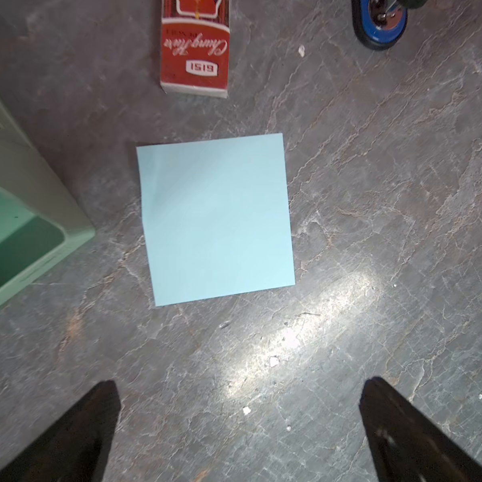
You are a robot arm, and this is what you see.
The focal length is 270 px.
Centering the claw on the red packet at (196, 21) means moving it 1.2 inches to the left and 5.1 inches up.
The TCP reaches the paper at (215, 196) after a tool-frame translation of 0.8 inches to the left, 0.7 inches up and 5.8 inches forward.
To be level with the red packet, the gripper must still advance 6.6 inches.
